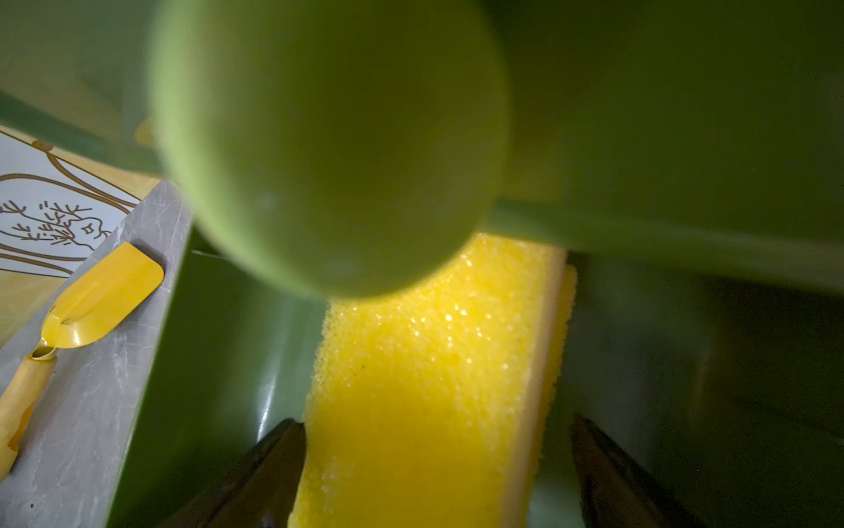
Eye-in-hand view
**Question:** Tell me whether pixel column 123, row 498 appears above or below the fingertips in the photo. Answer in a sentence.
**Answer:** Pixel column 123, row 498 appears below the fingertips in the photo.

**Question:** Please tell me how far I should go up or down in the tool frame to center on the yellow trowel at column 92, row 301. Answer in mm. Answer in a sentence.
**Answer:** Move 46 millimetres down.

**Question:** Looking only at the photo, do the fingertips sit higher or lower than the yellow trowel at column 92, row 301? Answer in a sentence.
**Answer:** The fingertips are lower in the photo.

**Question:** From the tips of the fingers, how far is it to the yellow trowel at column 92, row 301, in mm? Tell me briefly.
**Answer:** Around 320 millimetres, I'd say.

